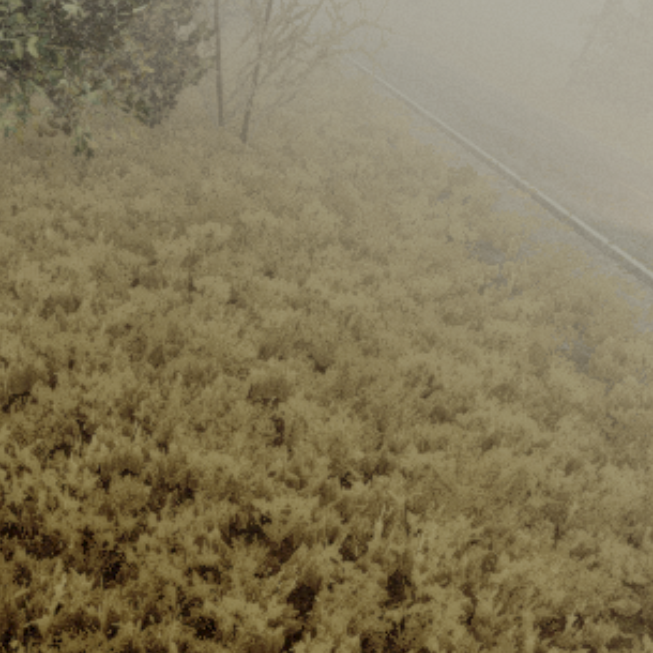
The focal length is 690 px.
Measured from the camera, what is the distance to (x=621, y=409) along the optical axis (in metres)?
8.00

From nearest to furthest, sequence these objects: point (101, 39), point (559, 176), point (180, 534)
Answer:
point (180, 534)
point (101, 39)
point (559, 176)

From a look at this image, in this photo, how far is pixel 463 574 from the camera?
5.28 m

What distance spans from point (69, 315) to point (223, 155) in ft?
20.3

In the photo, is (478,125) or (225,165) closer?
(225,165)

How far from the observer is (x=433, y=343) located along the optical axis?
8990 mm

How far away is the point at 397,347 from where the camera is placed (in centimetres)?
811

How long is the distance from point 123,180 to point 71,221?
1964mm

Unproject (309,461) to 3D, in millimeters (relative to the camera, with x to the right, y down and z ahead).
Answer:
(-176, 1225, 6060)

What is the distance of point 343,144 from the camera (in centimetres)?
1674

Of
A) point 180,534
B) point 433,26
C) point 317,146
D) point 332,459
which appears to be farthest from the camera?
point 433,26

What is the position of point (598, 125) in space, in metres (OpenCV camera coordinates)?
(10.76, -7.93, 29.87)

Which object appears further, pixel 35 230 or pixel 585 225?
pixel 585 225

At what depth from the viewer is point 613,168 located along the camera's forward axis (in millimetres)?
21648

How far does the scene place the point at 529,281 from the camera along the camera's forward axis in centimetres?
1152

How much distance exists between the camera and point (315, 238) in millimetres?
11024

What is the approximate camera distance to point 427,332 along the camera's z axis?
8.95 m

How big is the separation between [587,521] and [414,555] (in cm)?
218

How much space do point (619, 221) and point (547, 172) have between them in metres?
3.35

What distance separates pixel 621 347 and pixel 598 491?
11.5ft

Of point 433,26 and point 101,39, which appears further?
point 433,26

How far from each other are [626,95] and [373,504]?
32573 mm
